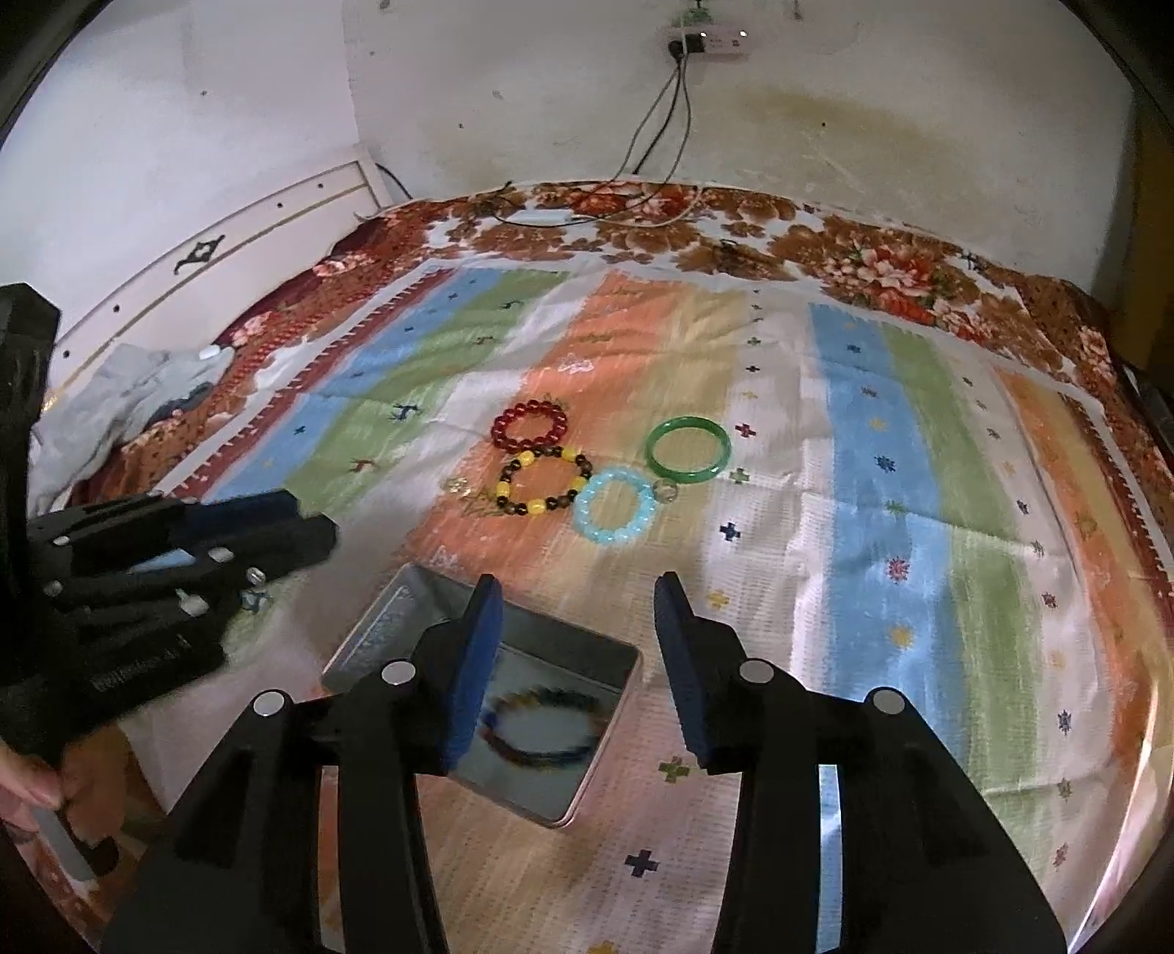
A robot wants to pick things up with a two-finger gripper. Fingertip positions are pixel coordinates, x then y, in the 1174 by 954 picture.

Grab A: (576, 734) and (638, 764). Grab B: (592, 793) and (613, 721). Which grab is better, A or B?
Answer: A

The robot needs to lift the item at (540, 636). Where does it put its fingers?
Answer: [[580, 743], [632, 757]]

